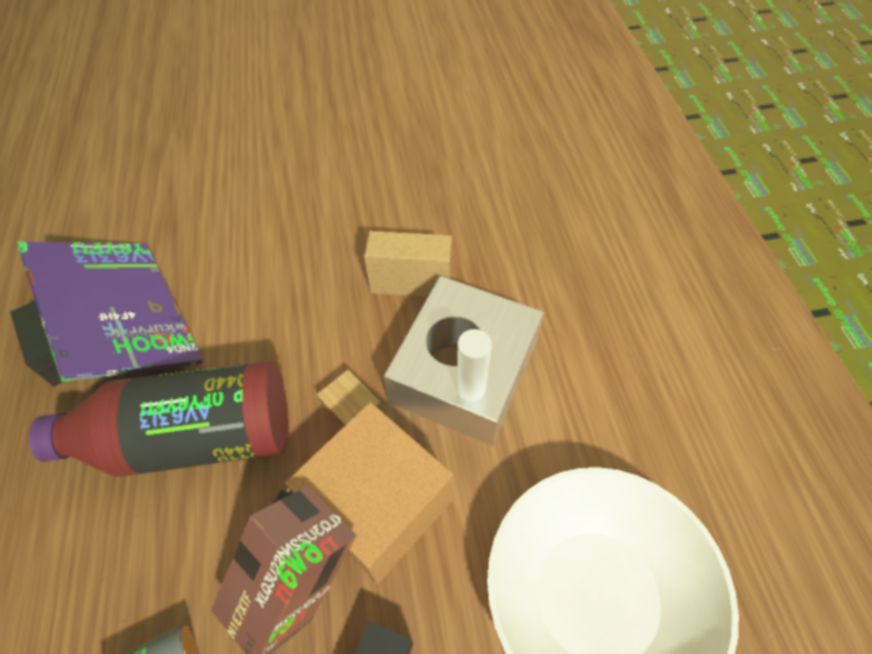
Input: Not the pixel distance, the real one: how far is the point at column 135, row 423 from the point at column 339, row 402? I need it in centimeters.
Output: 12.7
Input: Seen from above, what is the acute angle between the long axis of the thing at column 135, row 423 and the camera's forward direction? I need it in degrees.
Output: 83
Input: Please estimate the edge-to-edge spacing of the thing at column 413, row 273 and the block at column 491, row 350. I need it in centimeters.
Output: 0.9
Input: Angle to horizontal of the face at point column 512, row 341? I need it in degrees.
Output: 0
